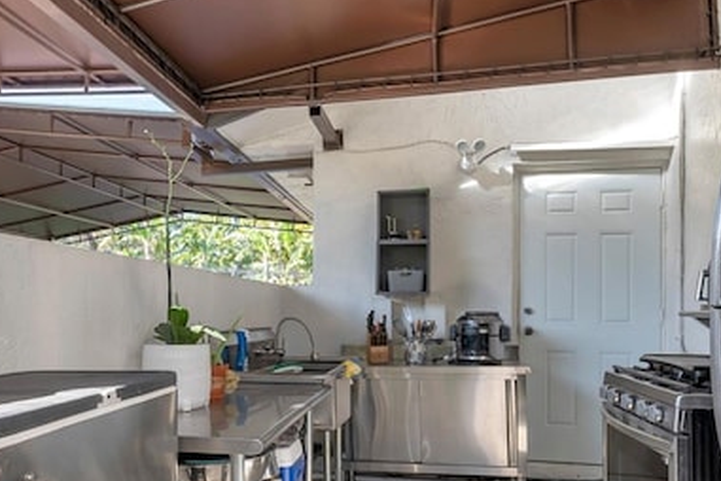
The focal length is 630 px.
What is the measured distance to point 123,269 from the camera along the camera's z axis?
6.75ft

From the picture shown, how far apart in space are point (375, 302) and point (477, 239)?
2.81ft

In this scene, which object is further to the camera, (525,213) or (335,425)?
(525,213)

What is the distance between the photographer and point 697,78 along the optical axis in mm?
4187

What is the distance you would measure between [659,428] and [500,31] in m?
2.13

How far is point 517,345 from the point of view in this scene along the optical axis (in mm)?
4529

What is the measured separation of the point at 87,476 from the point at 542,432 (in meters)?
4.10

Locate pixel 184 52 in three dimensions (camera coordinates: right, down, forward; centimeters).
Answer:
(-85, -90, 303)

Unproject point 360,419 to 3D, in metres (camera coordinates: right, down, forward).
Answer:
(-0.01, 1.13, 3.91)

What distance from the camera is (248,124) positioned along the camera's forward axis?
15.7ft

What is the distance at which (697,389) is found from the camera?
2135 millimetres

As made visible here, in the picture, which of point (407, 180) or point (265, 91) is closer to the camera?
point (265, 91)

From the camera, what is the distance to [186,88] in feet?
10.9

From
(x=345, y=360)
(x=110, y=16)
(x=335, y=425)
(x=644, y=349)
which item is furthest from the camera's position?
(x=644, y=349)

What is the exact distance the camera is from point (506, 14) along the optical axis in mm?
3420

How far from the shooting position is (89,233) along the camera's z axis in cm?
1001

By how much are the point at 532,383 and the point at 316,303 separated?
5.37 feet

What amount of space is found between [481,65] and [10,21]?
7.69 feet

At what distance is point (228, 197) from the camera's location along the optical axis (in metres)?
6.99

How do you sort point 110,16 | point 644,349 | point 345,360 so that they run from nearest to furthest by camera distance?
point 110,16 < point 345,360 < point 644,349

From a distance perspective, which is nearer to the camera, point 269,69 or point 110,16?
point 110,16

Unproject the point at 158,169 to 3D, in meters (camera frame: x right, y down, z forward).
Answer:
(-1.99, -0.69, 6.02)

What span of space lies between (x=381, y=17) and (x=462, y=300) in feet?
7.31
